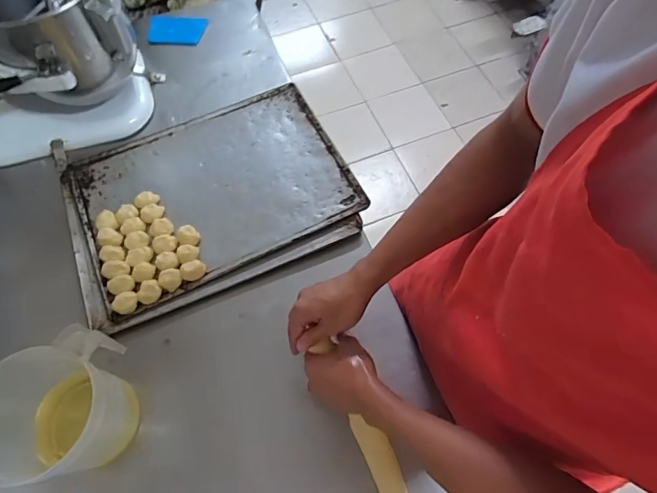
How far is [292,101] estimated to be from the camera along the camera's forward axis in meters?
0.808

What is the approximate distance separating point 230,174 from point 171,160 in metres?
0.114

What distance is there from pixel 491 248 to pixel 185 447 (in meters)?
0.484

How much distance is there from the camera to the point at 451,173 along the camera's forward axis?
44.2 cm

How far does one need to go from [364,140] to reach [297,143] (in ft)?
3.580

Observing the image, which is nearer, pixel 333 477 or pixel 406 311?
pixel 333 477

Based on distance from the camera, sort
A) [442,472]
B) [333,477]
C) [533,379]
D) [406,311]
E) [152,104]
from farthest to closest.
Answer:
[152,104] → [406,311] → [333,477] → [442,472] → [533,379]

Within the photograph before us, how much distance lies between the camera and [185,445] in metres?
0.567

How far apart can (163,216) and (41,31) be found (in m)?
0.313

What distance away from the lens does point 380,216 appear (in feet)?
5.340

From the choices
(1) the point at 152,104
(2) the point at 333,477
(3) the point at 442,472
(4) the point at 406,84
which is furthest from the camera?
(4) the point at 406,84

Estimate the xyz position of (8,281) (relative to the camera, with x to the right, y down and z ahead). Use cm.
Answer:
(-55.2, 6.1, 70.3)

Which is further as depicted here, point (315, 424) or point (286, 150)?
point (286, 150)

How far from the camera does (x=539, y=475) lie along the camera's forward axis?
364mm

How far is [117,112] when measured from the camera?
0.803 meters

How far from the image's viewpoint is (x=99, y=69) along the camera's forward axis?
69.9cm

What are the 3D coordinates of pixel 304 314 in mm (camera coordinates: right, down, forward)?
(-30, 83, 503)

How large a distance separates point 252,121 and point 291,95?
3.74 inches

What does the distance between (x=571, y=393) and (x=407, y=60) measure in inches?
78.39

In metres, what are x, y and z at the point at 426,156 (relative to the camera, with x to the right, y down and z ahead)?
(0.424, -0.389, 1.764)

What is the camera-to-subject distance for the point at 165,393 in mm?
597

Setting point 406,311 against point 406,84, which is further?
point 406,84

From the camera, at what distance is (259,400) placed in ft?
1.969
